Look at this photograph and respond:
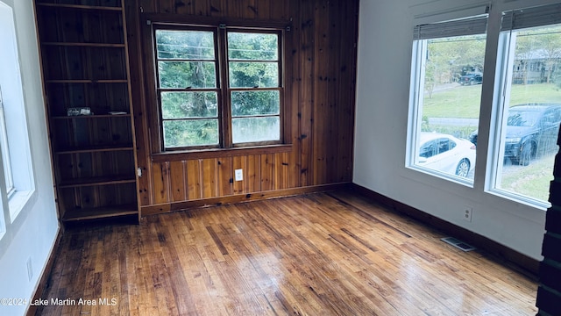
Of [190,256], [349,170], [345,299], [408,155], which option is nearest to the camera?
[345,299]

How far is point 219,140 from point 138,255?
5.35ft

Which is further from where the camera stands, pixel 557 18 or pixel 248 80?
pixel 248 80

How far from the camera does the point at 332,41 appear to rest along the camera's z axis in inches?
182

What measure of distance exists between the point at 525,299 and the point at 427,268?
642 mm

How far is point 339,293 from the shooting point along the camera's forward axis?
8.30ft

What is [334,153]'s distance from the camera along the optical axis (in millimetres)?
4891

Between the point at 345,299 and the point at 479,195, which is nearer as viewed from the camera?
the point at 345,299

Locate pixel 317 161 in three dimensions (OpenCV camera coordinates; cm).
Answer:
(48, 5, 483)

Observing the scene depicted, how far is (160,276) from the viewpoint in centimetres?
277

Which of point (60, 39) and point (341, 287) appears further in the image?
point (60, 39)

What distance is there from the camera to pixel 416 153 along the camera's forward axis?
3.94 m

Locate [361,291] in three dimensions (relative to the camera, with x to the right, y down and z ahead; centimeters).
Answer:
(56, 92, 255)

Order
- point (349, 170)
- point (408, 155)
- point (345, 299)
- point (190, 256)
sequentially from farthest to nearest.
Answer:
1. point (349, 170)
2. point (408, 155)
3. point (190, 256)
4. point (345, 299)

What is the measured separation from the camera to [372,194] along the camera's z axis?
460 cm

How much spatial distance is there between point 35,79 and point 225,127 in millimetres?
1857

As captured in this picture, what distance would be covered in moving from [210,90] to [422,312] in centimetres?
299

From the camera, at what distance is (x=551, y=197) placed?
47.1 inches

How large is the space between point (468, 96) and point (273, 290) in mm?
2362

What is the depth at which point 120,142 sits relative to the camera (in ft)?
12.6

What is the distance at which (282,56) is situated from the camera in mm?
4402

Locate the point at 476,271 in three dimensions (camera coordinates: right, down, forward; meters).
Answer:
(1.48, 0.85, 2.80)

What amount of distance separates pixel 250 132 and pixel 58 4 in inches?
87.4
